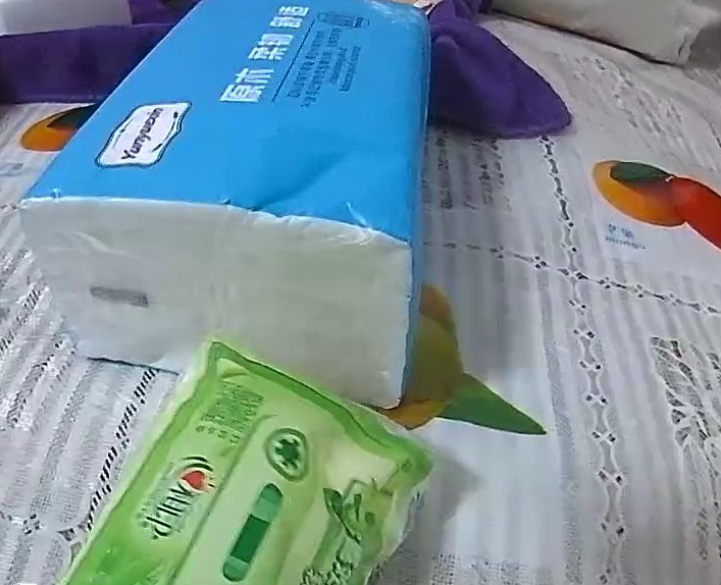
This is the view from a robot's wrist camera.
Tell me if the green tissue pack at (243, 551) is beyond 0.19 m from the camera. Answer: No
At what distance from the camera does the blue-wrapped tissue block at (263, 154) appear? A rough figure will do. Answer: Roughly 0.13 m
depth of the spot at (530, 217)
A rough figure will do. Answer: Roughly 0.23 m
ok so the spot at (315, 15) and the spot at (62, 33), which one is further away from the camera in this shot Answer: The spot at (62, 33)
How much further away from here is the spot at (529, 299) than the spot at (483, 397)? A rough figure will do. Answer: Roughly 0.03 m
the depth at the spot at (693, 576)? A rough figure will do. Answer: Roughly 0.13 m
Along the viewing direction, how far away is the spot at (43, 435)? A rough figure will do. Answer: Roughly 0.14 m
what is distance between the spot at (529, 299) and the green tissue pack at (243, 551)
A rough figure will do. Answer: Roughly 0.13 m
